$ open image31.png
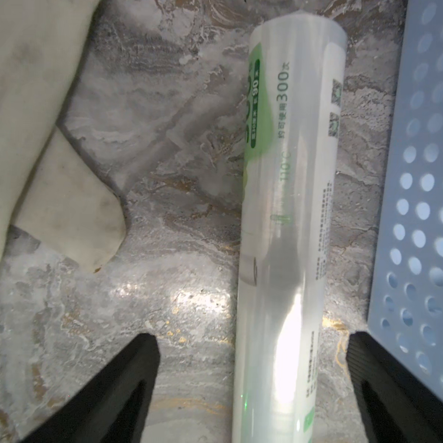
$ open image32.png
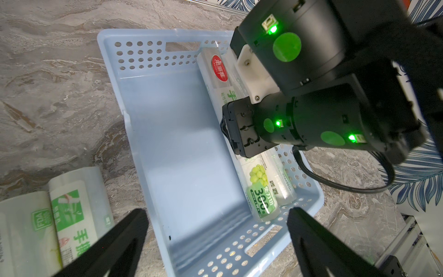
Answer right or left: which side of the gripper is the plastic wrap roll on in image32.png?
left

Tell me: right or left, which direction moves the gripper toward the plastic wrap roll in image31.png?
right

